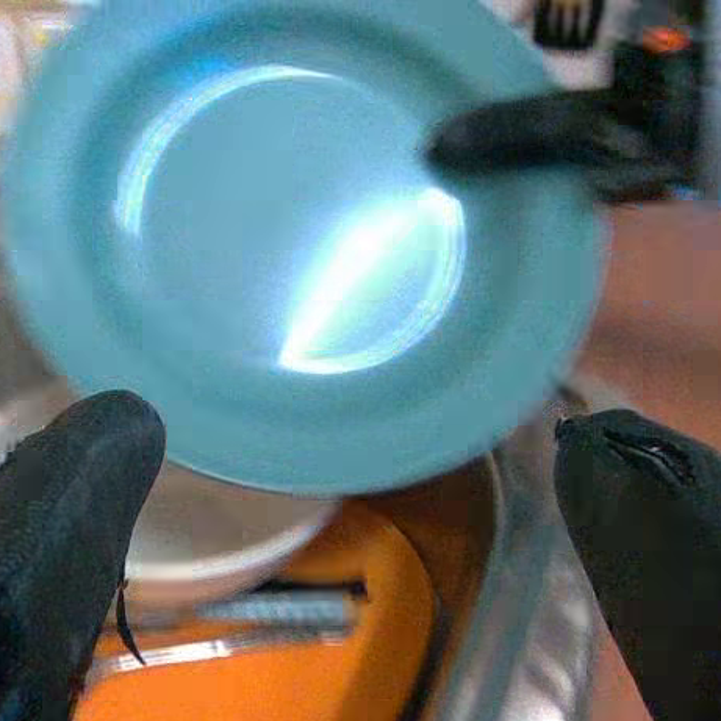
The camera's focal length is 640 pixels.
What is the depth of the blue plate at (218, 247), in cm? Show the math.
Physical size ≈ 21.2 cm
Edge pixels: (2, 247), (598, 247)
Size in pixels = 598 - 2 = 596 px
Distance = focal length * physical size / size in pixels = 640 * 21.2 / 596 = 22.8 cm
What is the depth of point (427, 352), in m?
0.239
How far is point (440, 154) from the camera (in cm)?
24.7
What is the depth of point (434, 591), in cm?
30.1
